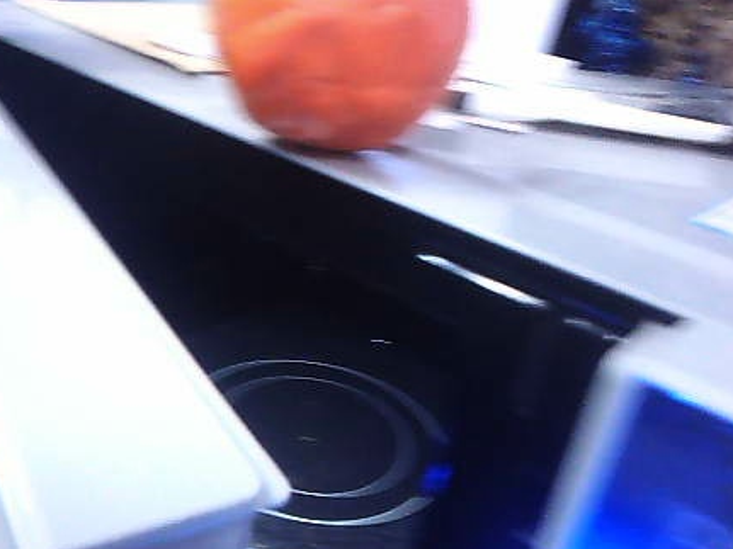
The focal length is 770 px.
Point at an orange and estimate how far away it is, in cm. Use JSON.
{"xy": [340, 11], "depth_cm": 18.5}
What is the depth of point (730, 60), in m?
0.533
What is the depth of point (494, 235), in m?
0.191
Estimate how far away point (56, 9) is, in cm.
40.0
